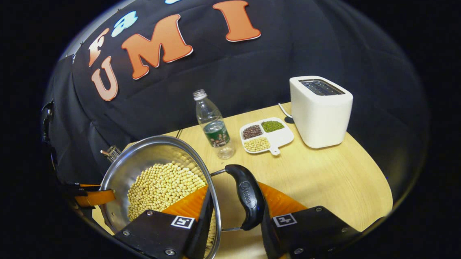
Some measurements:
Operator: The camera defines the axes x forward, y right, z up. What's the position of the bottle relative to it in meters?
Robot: (0.287, -0.046, 0.022)
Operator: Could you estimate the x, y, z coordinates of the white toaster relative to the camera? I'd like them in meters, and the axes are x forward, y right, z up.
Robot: (0.206, 0.176, 0.065)
